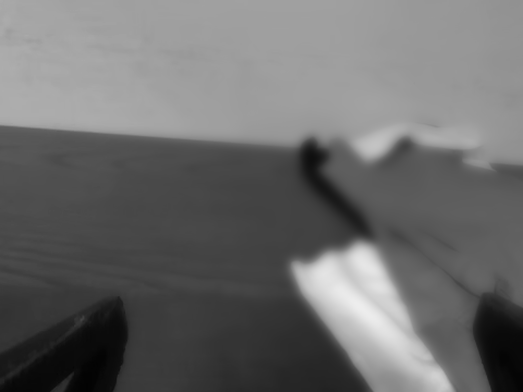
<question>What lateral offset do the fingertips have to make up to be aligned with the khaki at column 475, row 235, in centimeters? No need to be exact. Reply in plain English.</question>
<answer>To line the gripper up with the khaki at column 475, row 235, it needs to move 20 centimetres right.</answer>
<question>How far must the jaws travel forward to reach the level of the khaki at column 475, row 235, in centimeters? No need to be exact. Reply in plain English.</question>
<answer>The forward offset of the khaki at column 475, row 235 from the gripper's fingertips along the gripper's pointing direction is 27 centimetres.</answer>
